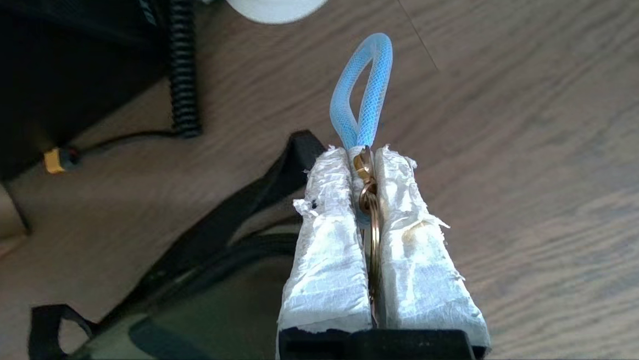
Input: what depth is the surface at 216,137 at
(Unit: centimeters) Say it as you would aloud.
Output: thirty-three centimetres
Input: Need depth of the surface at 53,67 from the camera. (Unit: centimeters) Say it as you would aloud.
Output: twenty-three centimetres
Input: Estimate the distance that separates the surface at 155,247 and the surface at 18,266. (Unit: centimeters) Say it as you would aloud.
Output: twenty centimetres
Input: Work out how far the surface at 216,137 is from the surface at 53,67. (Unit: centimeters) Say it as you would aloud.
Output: thirteen centimetres
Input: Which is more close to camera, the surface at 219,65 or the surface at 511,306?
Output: the surface at 511,306
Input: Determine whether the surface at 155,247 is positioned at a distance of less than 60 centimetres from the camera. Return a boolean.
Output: true
